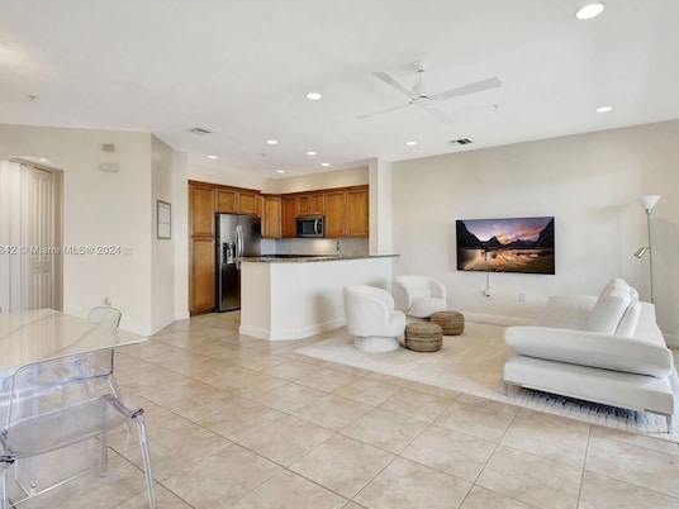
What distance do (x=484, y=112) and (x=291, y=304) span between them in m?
3.36

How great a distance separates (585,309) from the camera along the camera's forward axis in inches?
156

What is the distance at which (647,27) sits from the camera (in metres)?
2.41

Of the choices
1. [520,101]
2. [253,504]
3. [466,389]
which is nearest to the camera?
[253,504]

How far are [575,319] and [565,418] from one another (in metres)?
1.66

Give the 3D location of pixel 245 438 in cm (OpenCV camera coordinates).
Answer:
(-61, 120, 248)

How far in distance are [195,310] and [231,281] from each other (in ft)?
2.68

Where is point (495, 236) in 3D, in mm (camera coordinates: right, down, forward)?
(2412, -284, 5535)

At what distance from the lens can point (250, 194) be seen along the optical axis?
304 inches

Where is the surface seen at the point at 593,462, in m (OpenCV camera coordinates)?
(1.46, 1.20, 2.04)

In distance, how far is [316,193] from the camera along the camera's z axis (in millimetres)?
7656

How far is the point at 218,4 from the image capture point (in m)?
2.34

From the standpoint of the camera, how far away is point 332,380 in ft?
11.3

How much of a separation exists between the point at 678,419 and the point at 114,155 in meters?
6.40

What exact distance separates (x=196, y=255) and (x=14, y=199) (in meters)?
2.47

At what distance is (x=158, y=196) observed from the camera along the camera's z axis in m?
5.51

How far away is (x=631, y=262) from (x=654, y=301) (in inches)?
21.3

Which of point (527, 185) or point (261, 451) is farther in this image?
point (527, 185)

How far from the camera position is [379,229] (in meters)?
6.50

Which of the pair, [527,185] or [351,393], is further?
[527,185]

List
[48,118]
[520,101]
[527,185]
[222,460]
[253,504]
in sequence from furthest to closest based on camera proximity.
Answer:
1. [527,185]
2. [48,118]
3. [520,101]
4. [222,460]
5. [253,504]

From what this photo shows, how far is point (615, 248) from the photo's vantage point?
466 centimetres

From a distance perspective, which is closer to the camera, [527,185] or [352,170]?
[527,185]
